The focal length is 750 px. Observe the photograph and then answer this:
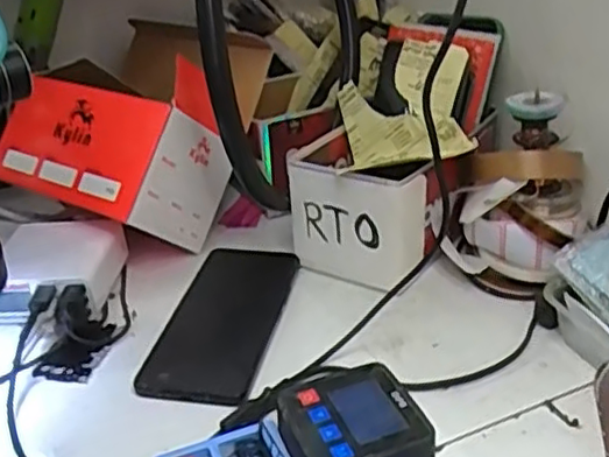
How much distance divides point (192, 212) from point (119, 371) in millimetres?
160

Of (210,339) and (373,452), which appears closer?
(373,452)

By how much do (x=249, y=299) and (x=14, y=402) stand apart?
174 millimetres

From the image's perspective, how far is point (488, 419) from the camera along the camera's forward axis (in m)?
0.448

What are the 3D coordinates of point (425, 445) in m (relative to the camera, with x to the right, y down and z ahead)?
(0.062, 0.111, 0.386)

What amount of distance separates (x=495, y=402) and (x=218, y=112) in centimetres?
27.8

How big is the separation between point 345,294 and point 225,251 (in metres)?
0.108

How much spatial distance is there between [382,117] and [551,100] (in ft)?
0.426

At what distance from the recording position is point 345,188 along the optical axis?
1.777 ft

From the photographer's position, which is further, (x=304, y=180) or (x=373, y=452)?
(x=304, y=180)

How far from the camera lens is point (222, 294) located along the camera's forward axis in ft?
1.853

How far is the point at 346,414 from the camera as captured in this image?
40.0cm

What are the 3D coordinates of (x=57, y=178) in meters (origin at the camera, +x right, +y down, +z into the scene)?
(-0.197, -0.039, 0.601)

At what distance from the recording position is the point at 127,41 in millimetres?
710

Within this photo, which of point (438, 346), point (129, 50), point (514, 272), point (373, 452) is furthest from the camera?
point (129, 50)

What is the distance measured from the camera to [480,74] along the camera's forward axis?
588mm

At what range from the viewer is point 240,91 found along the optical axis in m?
0.612

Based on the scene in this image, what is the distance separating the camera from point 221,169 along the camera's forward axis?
0.617 meters

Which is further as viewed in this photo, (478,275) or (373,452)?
(478,275)

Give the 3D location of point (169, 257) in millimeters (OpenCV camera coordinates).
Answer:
(-111, 23, 618)

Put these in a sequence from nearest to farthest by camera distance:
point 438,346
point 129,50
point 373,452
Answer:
point 373,452 < point 438,346 < point 129,50

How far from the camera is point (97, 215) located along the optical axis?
1.958ft

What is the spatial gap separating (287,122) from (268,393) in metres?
0.270
